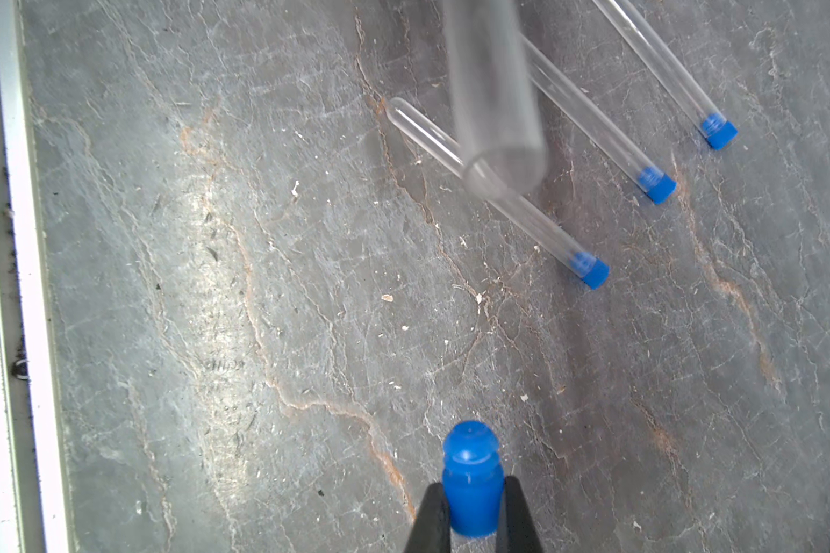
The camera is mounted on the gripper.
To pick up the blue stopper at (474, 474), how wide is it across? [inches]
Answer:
0.6 inches
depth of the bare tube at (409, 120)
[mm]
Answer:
Maybe 210 millimetres.
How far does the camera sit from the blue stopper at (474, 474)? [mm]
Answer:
It's roughly 88 millimetres from the lens.
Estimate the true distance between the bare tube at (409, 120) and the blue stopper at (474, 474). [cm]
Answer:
Roughly 18.8 centimetres.
